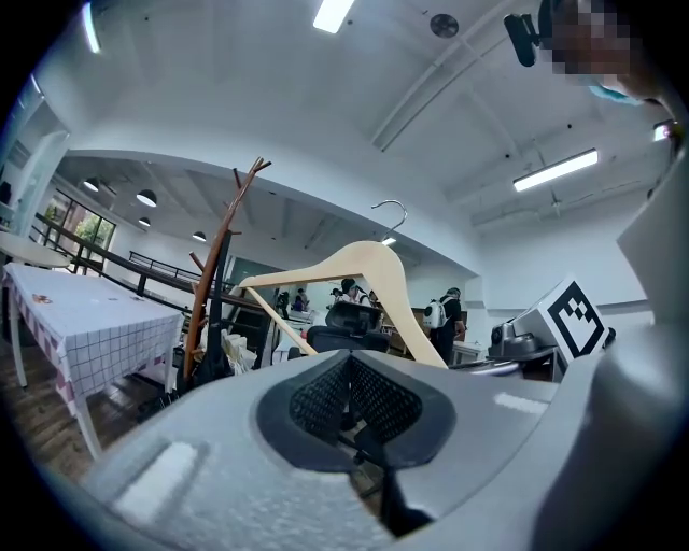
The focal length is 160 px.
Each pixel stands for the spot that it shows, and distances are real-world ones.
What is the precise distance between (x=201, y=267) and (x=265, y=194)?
3.984m

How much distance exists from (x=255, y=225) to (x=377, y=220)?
4.937m

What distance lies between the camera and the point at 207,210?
4.426m

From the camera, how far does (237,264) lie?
18.412 feet

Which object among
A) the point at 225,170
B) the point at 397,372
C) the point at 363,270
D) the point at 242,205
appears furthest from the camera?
the point at 242,205

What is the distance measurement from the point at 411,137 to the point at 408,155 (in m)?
0.319

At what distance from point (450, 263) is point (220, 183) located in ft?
17.987

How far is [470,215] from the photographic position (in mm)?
2780

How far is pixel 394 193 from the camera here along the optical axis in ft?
6.690

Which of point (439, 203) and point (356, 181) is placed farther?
point (439, 203)

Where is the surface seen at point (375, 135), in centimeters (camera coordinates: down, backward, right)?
(-188.5, -181.6, 41.9)

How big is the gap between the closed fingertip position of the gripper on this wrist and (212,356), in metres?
0.673

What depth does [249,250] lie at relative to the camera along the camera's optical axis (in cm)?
524.1

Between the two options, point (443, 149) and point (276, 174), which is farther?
point (443, 149)

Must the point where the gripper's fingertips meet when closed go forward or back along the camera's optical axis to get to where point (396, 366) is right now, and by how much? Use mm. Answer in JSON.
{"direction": "back", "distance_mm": 28}

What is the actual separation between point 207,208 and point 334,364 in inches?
259.85

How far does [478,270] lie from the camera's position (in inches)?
103.67

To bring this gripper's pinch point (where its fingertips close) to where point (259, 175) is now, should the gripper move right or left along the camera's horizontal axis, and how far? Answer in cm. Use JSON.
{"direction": "left", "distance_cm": 84.6}

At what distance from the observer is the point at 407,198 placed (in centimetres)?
212.3

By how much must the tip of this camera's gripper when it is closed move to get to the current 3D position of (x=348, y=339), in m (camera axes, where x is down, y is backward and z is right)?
(0.306, -0.717, 0.011)

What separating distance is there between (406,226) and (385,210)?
1.149 ft

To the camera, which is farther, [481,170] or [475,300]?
[475,300]

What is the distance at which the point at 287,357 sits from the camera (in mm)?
1113

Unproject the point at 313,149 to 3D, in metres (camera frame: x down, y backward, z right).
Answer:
(-1.500, -1.678, -0.373)

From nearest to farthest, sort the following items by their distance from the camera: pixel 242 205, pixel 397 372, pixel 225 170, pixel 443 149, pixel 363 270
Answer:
pixel 397 372 < pixel 363 270 < pixel 225 170 < pixel 443 149 < pixel 242 205

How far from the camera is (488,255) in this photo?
2694 millimetres

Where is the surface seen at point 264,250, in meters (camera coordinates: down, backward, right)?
(-0.787, -5.393, -2.848)
